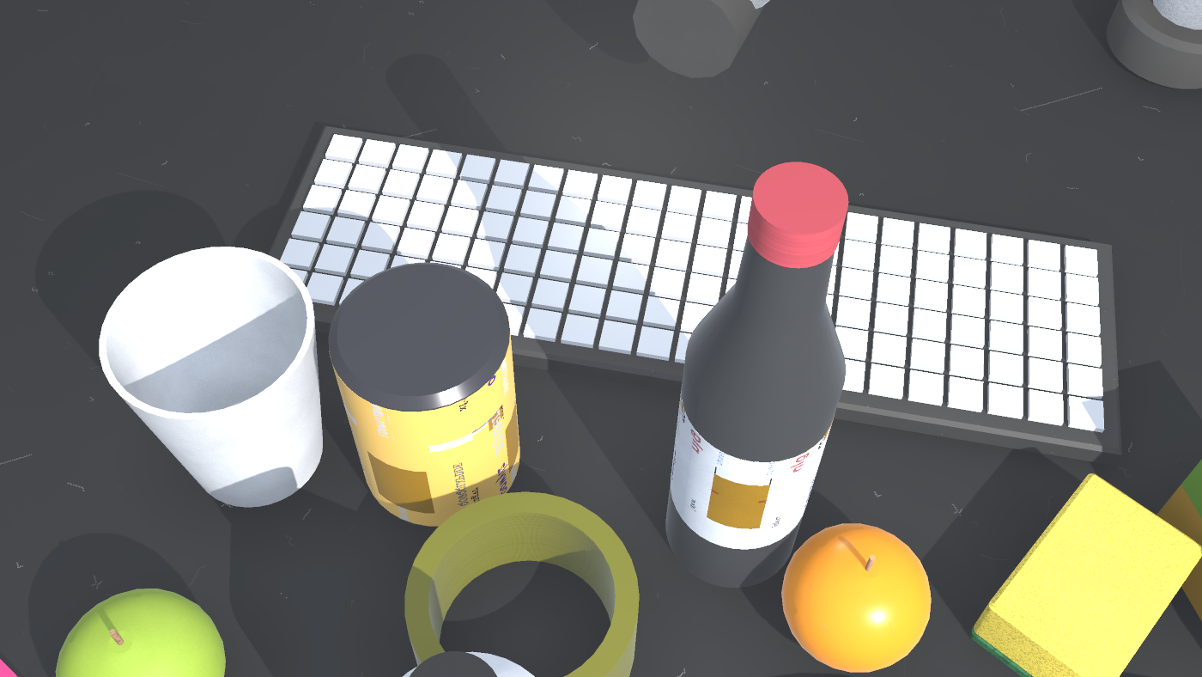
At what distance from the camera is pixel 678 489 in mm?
534

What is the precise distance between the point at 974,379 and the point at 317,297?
1.078ft

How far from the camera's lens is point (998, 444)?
2.006ft

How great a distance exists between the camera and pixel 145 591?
514mm

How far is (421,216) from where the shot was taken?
67.1 cm

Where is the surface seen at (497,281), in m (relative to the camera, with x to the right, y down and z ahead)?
(-0.053, -0.029, 0.651)

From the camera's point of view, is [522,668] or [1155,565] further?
[1155,565]

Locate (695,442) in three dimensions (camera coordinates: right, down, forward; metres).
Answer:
(0.036, 0.040, 0.491)

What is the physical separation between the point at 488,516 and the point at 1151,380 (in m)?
0.344

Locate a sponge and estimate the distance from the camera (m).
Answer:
[1087, 588], 0.535 m

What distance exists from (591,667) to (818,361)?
0.509ft

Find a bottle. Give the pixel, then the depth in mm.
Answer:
(760, 387), 447 mm

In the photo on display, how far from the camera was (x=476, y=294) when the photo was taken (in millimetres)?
526

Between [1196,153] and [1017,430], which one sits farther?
[1196,153]

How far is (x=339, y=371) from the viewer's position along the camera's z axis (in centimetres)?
50.7

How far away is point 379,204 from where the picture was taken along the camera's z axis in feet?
2.217

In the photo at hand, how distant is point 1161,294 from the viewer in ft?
2.194

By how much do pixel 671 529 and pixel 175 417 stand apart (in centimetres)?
21.8

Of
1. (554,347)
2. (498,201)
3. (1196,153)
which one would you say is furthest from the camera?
(1196,153)
